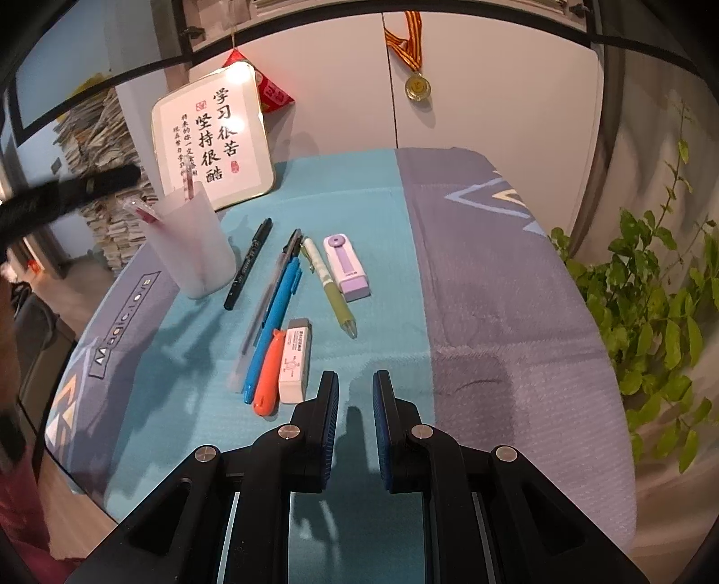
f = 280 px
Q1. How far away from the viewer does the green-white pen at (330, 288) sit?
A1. Looks like 0.221 meters.

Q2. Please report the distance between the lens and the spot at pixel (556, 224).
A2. Roughly 0.635 meters from the viewpoint.

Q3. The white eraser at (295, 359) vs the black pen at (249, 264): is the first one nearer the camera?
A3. Yep.

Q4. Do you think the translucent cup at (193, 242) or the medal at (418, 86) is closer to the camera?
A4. It looks like the translucent cup is nearer.

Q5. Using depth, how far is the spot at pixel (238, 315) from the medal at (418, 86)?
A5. 0.578 meters

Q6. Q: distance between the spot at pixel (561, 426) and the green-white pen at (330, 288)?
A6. Close to 0.199 meters.

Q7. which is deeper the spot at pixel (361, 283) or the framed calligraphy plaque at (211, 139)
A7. My answer is the framed calligraphy plaque at (211, 139).

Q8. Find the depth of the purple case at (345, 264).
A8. It's about 0.227 meters away.

